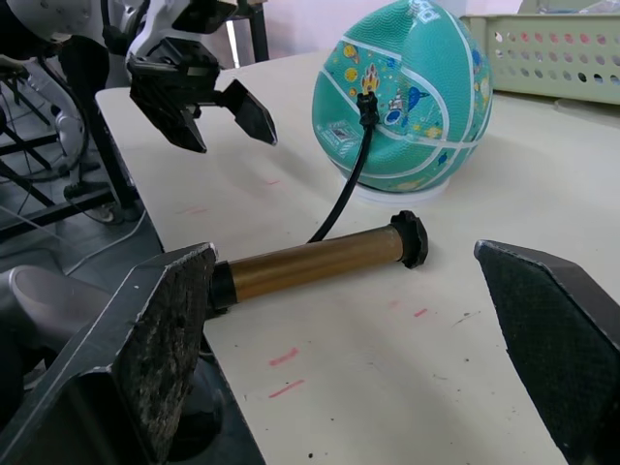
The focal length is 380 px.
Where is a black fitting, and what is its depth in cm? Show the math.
Location: (410, 227)
Endpoints: (403, 210), (418, 264)
Apparent span = sqrt((418 - 403)^2 + (264 - 210)^2) = 56 px
Real span ≈ 4.3 cm
Distance = focal length * real span / apparent span = 380 * 4.3 / 56 = 29.2 cm
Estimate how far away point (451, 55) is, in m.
0.300
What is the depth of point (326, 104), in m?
0.381
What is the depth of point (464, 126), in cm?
30.8
